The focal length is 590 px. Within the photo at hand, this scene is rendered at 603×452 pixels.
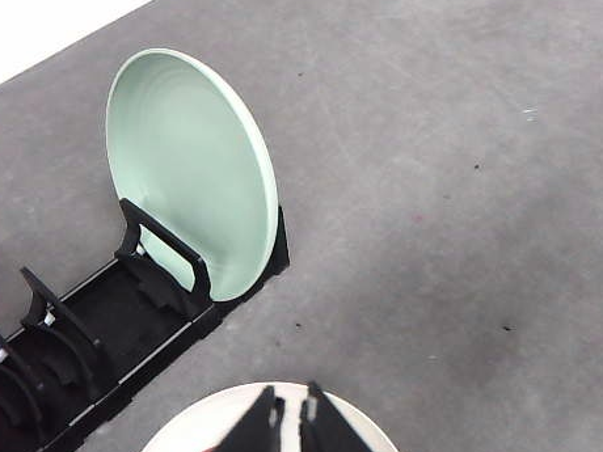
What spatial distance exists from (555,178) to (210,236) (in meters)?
0.336

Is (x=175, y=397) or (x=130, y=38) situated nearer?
(x=175, y=397)

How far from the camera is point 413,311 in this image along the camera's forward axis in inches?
19.60

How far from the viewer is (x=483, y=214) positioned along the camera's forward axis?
22.11 inches

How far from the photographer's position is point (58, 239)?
58.0cm

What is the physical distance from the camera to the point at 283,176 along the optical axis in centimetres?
61.5

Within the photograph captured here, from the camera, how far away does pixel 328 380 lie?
462 millimetres

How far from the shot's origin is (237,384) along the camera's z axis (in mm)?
466

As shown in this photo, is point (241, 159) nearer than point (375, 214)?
Yes

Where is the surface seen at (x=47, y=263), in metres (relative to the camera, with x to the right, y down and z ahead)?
(-0.240, 0.036, 0.560)

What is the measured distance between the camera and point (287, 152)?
0.637m

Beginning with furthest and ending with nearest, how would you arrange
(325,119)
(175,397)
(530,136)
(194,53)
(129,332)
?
(194,53), (325,119), (530,136), (129,332), (175,397)

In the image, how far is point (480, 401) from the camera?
1.449ft

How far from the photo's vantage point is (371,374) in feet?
1.520

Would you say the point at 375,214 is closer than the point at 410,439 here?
No

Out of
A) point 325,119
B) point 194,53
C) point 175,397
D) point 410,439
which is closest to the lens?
point 410,439

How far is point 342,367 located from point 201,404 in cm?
11.5

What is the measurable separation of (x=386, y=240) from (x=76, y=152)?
35.6cm

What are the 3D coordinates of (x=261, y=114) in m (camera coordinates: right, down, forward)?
(-0.045, -0.126, 0.681)

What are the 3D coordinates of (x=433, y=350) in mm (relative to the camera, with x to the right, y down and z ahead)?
(105, 100, 473)

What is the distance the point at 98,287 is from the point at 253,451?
18.32 inches

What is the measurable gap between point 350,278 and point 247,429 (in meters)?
0.427

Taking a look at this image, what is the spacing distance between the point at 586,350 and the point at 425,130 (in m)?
0.282
